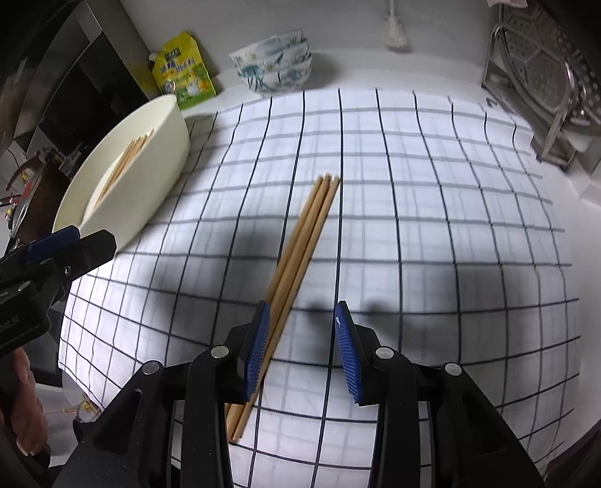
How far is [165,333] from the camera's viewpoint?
0.18 m

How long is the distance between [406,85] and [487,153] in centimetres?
18.2

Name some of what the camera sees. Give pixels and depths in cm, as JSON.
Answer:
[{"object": "loose chopsticks", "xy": [301, 252], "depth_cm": 18.0}]

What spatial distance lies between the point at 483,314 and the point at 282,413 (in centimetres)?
16.5

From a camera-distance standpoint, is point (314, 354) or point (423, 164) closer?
point (314, 354)

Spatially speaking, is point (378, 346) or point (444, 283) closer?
point (378, 346)

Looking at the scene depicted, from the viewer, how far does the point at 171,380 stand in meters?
0.07

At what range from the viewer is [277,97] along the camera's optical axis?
0.860 ft

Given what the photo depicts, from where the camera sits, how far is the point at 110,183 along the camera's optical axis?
0.919 ft

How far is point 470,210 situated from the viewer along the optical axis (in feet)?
0.54

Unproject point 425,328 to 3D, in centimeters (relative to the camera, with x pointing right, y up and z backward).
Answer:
(8.6, -5.1, -14.0)

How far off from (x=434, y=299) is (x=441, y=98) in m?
0.24

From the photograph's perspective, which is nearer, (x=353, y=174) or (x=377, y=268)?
(x=377, y=268)

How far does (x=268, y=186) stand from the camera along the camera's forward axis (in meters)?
0.22

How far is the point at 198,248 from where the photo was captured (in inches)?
8.13

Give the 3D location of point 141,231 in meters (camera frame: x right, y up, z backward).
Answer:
(-0.202, 0.032, -0.240)

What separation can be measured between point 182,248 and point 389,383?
21.6 centimetres

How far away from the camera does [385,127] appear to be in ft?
0.74
